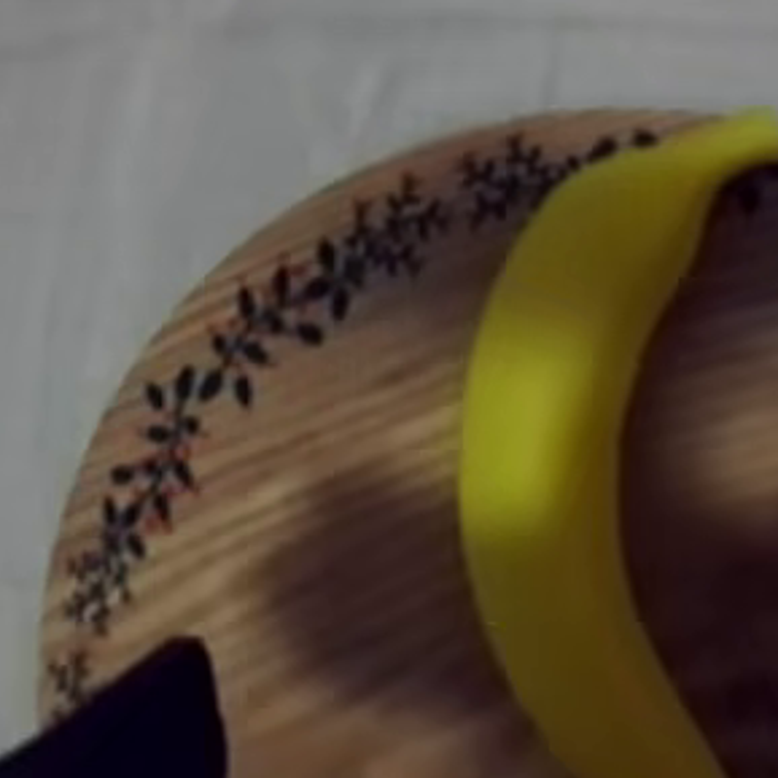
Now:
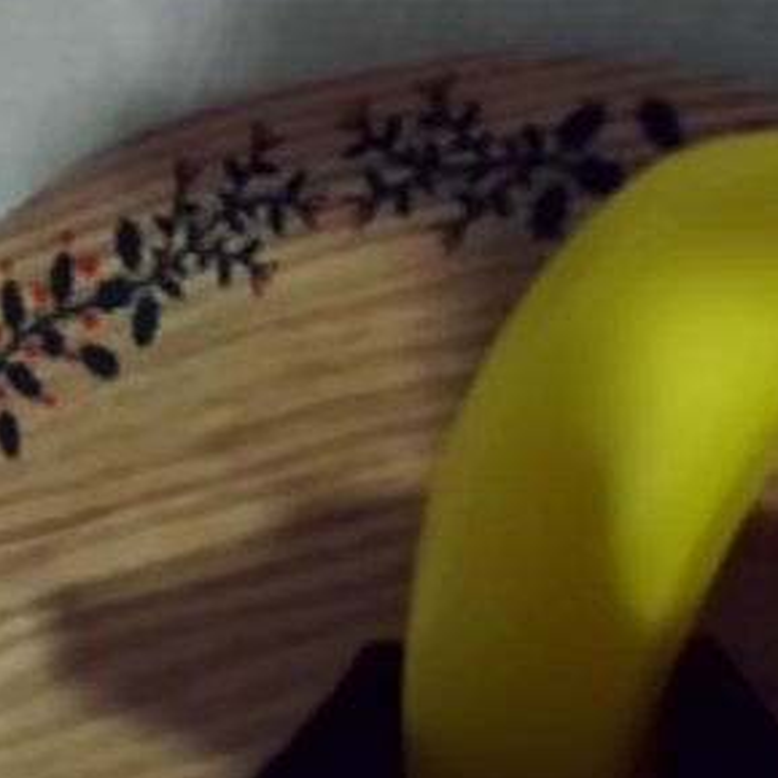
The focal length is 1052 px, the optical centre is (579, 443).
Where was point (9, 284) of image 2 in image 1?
[243, 289]
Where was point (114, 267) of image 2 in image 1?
[317, 272]
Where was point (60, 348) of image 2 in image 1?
[281, 328]
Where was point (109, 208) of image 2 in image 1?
[310, 235]
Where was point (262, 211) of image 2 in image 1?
[413, 226]
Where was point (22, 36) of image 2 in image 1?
[234, 137]
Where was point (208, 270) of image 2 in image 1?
[381, 267]
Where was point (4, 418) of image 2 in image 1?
[241, 380]
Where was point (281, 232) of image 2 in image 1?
[426, 239]
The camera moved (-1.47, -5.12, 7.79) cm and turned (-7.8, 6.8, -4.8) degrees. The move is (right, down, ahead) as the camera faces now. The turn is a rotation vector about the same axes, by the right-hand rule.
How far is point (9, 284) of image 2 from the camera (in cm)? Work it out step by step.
Same point in image 1: (243, 289)
Lens distortion: too large to triangulate
Estimated depth ≈ 14.7 cm
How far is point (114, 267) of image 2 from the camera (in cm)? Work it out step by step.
Same point in image 1: (317, 272)
Lens distortion: too large to triangulate
Estimated depth ≈ 14.6 cm
